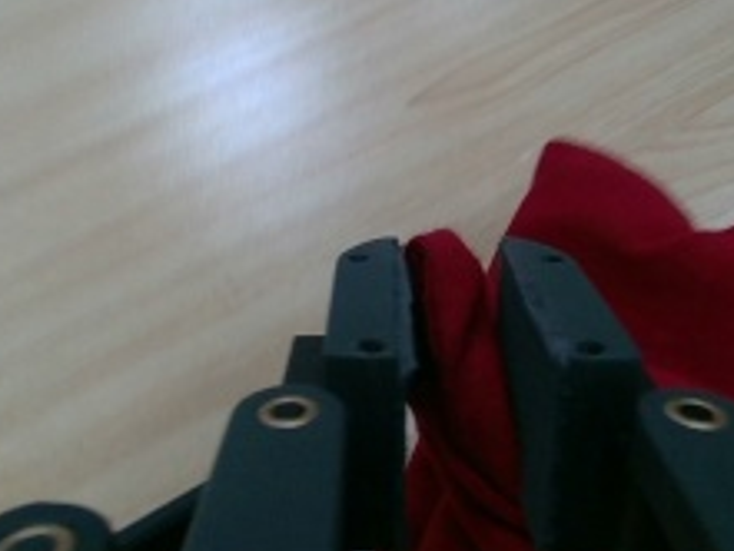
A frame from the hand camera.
Q1. Identify whichever of the spot at pixel (360,31) and the spot at pixel (204,287) lies farther from the camera.
A1. spot at pixel (360,31)

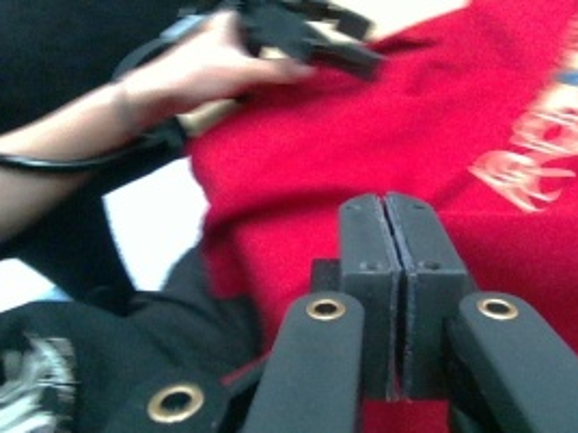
Q2. Identify whichever of the spot at pixel (546,31) and the spot at pixel (520,343) lies farther from the camera.
A2. spot at pixel (546,31)

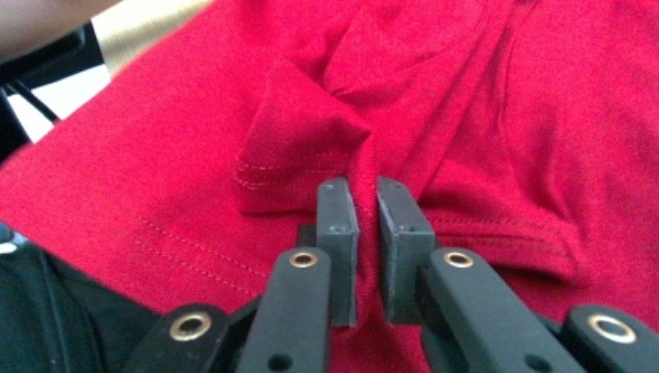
Q3. Identify whichever of the spot at pixel (485,156) and the spot at pixel (313,140) lies farther from the camera.
A3. spot at pixel (485,156)

